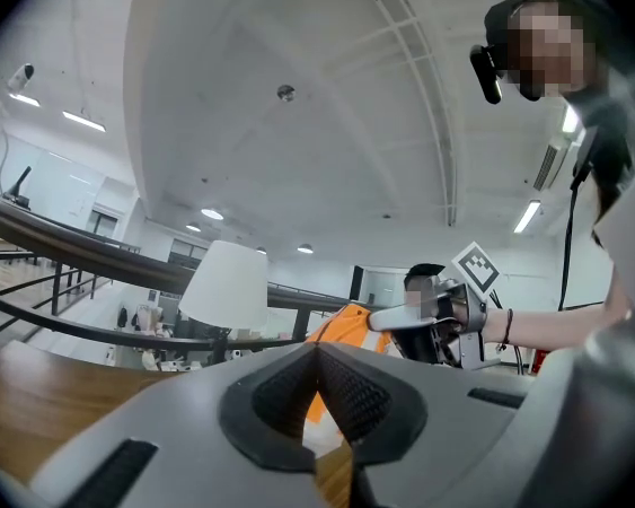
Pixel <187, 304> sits 28 centimeters from the camera.
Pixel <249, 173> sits 341 centimeters from the camera.
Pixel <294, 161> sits 299 centimeters from the camera.
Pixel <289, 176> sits 341 centimeters from the camera.
